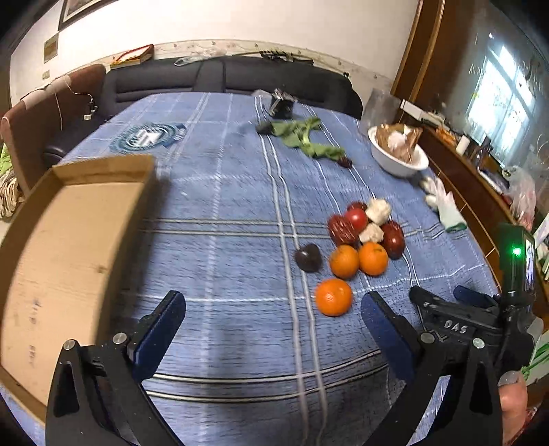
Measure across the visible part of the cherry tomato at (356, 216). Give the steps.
Actual size ~ 2.9 cm
Edges: (350, 208), (365, 228)
Size in pixels = sqrt((365 - 350)**2 + (228 - 208)**2) = 25 px
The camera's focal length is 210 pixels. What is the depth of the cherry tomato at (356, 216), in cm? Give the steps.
Distance from the camera = focal length * actual size / size in pixels = 210 * 2.9 / 25 = 24.4 cm
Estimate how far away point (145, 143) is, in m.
0.304
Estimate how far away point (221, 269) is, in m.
0.182
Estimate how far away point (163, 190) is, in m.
0.233
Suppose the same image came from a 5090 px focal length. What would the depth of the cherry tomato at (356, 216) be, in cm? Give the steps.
Distance from the camera = focal length * actual size / size in pixels = 5090 * 2.9 / 25 = 590.4 cm
